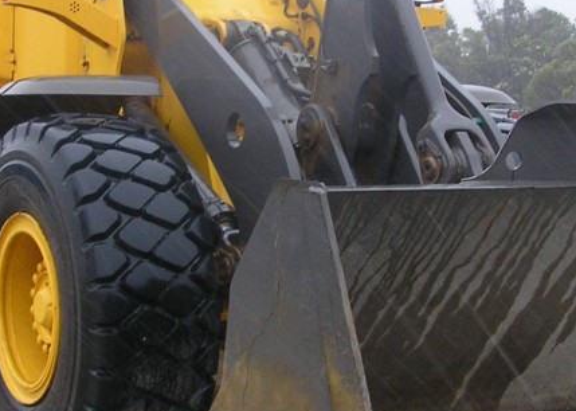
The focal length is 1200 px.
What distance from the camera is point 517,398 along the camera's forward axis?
3.15 m

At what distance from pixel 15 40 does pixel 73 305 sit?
74.5 inches

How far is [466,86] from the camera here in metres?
5.60

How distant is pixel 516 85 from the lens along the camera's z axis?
2990 centimetres

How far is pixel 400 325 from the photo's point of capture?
2943 millimetres

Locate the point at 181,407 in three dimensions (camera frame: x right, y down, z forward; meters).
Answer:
(-0.33, 0.63, 3.76)

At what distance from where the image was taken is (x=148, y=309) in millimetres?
3671

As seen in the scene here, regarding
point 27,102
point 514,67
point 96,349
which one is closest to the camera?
point 96,349

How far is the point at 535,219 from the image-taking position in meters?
3.00

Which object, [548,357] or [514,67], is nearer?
[548,357]

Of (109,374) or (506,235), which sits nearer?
(506,235)

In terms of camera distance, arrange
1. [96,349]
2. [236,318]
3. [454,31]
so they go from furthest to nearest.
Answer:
[454,31], [96,349], [236,318]

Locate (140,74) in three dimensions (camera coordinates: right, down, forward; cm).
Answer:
(-56, -50, 464)

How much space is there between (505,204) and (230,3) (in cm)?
210

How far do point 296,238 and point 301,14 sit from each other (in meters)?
2.39

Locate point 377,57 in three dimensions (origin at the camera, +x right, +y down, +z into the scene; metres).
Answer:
(0.29, -0.47, 3.83)

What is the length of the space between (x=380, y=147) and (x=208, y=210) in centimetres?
60

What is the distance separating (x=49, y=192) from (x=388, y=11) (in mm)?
1232

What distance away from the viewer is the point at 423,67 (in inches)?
149

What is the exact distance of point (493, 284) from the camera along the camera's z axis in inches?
119

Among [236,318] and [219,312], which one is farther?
[219,312]

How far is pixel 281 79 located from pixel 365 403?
213 cm

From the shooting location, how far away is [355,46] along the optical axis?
389cm
